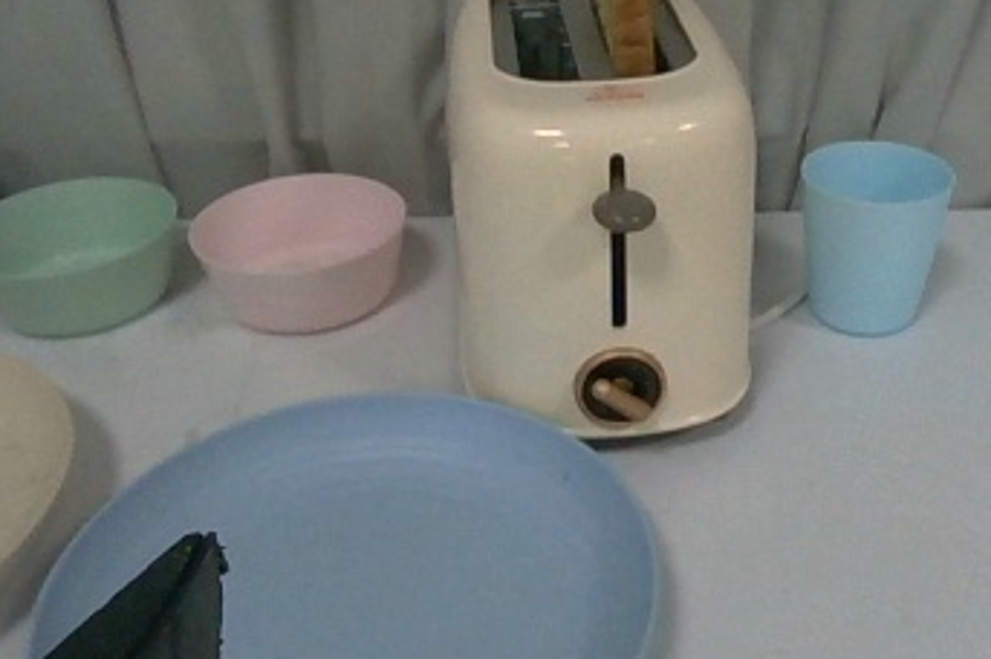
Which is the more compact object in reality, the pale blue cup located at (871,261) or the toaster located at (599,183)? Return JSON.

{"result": "pale blue cup"}

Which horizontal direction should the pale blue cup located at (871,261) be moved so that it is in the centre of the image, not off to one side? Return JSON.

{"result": "left"}

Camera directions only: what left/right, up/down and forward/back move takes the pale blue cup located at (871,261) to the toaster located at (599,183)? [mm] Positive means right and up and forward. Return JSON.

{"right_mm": -140, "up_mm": 28, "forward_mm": -120}

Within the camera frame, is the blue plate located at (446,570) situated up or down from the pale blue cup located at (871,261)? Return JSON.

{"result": "down"}

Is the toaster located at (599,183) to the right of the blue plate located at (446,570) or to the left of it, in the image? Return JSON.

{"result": "right"}

